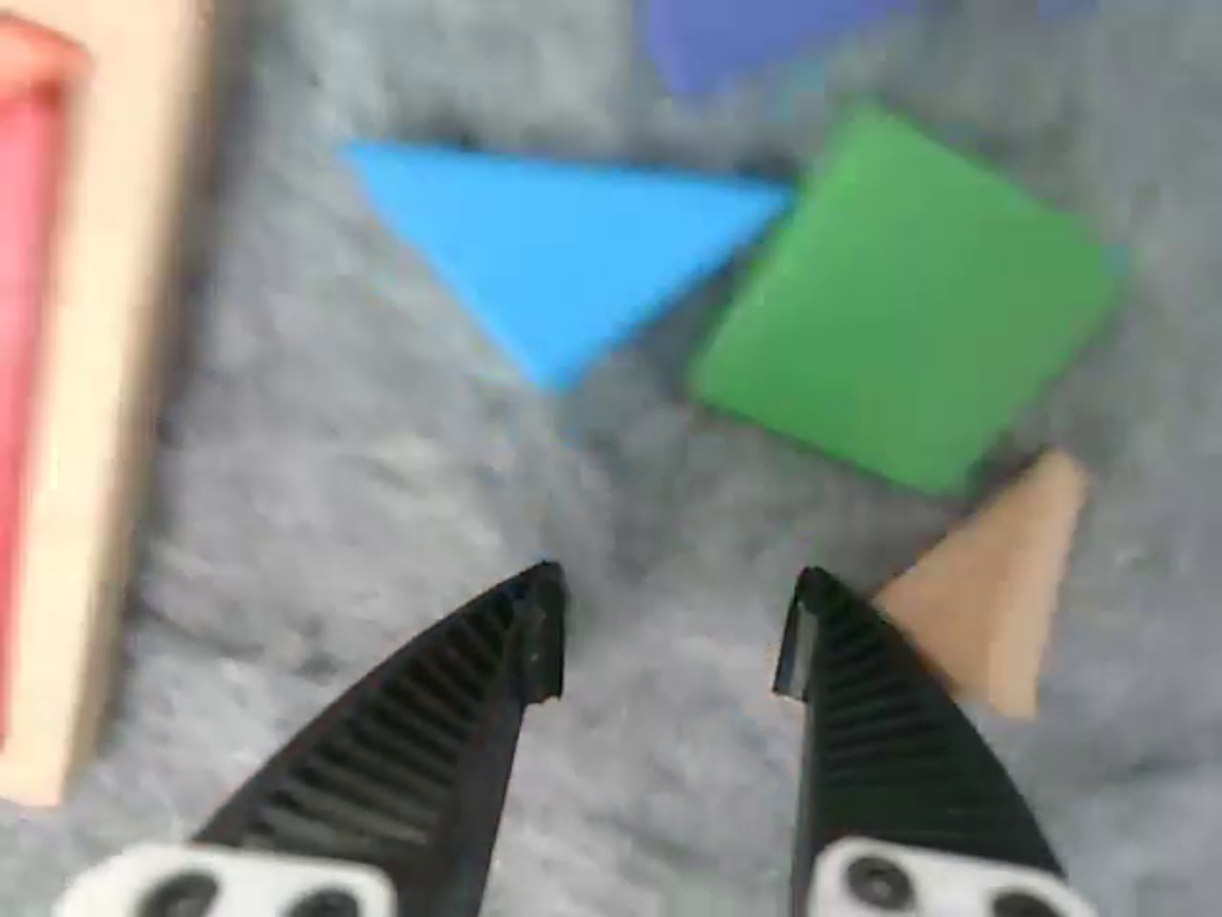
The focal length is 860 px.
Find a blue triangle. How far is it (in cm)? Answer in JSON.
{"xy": [571, 239], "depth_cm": 9.1}
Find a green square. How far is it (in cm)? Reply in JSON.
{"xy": [907, 306], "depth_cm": 9.6}
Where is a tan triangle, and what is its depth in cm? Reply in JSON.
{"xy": [986, 583], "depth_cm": 10.3}
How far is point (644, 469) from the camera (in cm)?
11.5
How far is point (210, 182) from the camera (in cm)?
10.0
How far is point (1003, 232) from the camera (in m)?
0.09
